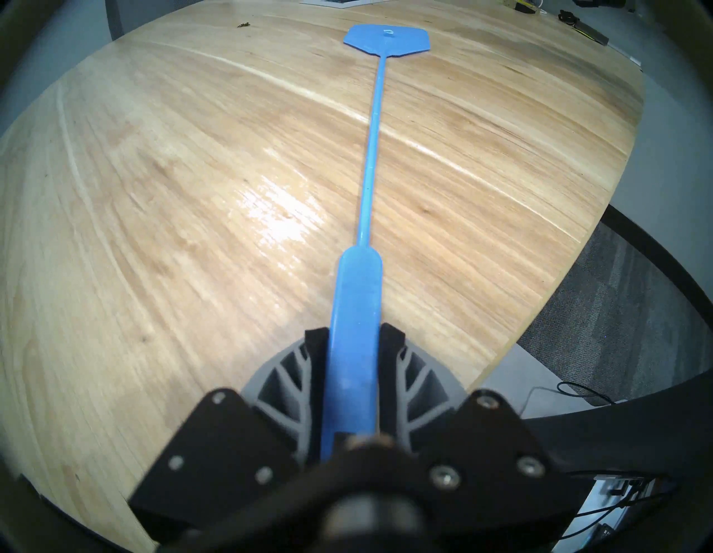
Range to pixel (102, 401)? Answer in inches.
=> 3.9
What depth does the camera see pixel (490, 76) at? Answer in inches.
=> 10.1
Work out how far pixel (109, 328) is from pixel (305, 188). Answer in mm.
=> 132
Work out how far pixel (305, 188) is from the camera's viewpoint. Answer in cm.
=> 16.4
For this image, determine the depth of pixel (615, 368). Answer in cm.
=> 82.0
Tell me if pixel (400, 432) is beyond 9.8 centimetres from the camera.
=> no
